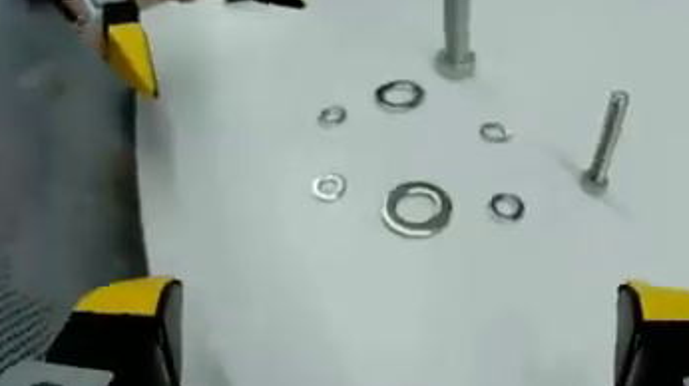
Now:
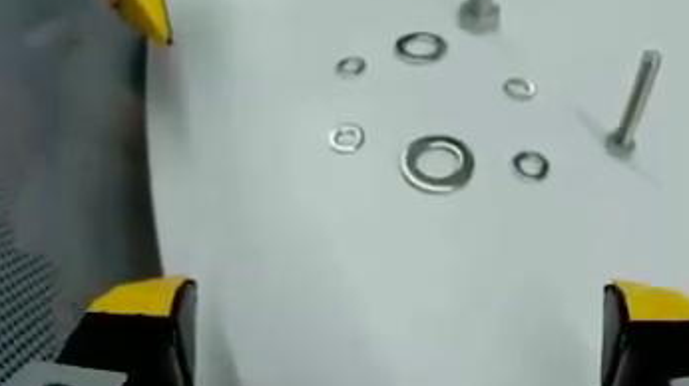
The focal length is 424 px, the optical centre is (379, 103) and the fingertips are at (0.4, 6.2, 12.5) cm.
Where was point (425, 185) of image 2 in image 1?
[405, 231]
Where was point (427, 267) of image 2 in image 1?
[407, 309]
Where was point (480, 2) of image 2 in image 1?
[457, 50]
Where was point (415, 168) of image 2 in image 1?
[395, 214]
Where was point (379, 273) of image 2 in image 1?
[362, 316]
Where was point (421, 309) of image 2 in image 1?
[402, 350]
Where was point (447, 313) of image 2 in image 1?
[427, 352]
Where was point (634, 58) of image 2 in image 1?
[604, 98]
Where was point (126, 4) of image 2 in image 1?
[114, 57]
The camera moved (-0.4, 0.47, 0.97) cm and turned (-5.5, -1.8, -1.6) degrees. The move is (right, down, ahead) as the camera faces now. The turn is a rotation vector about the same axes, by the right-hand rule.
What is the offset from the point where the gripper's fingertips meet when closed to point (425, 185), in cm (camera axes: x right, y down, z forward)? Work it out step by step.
Match in image 1: (405, 231)
Lens distortion: small
Corrected for the turn = (405, 231) rotated by (5.5, 1.8, 1.6) degrees = (415, 189)
Shift in x = 415 − 425 = -10 px
Pixels from centre = 415 − 379 = 36 px
Depth = (focal length × move right − pixels from centre × move ahead) ÷ shift = (424 × (-0.4) − 36 × 0.97) ÷ (-10) = (-169.6 − 34.92) ÷ (-10) = -204.52 ÷ (-10) = 20.5 cm
Right of the camera = (x − centre x) × depth ÷ focal length = (425 − 379) × 20.5 ÷ 424 = 2.2 cm
Down from the camera = (y − centre y) × depth ÷ focal length = (185 − 103) × 20.5 ÷ 424 = 4.0 cm
From the fingertips = (right, down, depth) − fingertips = (2.2, 4.0, 20.5) − (0.4, 6.2, 12.5) = (1.8, -2.2, 8.0) cm
Between the fingers? no
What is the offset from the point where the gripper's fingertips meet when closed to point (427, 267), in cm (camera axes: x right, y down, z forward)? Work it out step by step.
Match in image 1: (407, 309)
Lens distortion: large, but it mostly cancels out here
Corrected for the turn = (407, 309) rotated by (5.5, 1.8, 1.6) degrees = (414, 262)
Shift in x = 414 − 427 = -13 px
Pixels from centre = 414 − 379 = 35 px
Depth = (focal length × move right − pixels from centre × move ahead) ÷ shift = (424 × (-0.4) − 35 × 0.97) ÷ (-13) = (-169.6 − 33.95) ÷ (-13) = -203.55 ÷ (-13) = 15.7 cm
Right of the camera ≈ 1.9 cm
Down from the camera ≈ 6.4 cm
From the fingertips = (right, down, depth) − fingertips = (1.9, 6.4, 15.7) − (0.4, 6.2, 12.5) = (1.5, 0.2, 3.2) cm
Between the fingers? no
